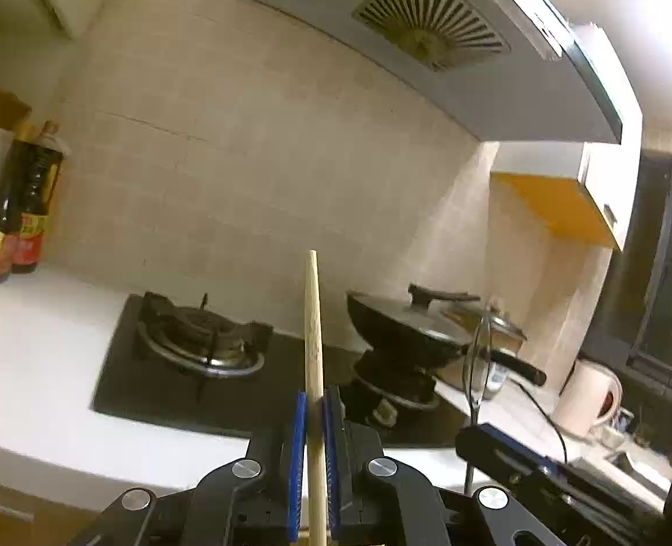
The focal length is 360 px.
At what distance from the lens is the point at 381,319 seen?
64.6 cm

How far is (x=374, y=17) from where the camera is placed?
0.657 metres

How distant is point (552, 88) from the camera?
620 mm

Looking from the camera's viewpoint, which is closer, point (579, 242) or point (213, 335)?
point (213, 335)

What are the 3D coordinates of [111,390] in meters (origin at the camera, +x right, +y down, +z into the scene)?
(-0.243, 0.122, 0.313)

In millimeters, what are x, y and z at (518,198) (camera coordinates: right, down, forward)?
(687, -294, 1195)

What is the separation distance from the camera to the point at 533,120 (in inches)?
30.95

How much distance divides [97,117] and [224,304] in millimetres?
542

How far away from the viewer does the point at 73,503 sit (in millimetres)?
191

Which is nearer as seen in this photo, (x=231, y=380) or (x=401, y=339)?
(x=231, y=380)

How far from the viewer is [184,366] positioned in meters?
0.447

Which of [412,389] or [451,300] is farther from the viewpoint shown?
[451,300]

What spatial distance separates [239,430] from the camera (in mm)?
356

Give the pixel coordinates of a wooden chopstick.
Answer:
(315, 334)

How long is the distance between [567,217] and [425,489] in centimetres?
133.8

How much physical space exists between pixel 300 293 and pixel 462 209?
0.584m

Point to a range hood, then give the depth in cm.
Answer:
(432, 28), 60.7 cm

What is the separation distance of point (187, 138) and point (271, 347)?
0.494 metres

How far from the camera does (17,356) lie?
0.272 metres
